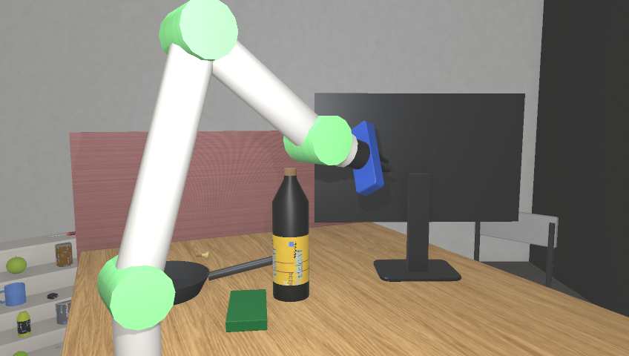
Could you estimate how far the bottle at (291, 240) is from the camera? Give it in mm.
1054 mm

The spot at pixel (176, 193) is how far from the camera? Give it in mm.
665 mm

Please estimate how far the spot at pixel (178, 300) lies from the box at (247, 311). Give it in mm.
192 mm

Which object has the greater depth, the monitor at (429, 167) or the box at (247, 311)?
the monitor

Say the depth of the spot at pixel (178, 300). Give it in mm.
1051 mm

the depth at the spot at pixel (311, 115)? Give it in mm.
786 mm

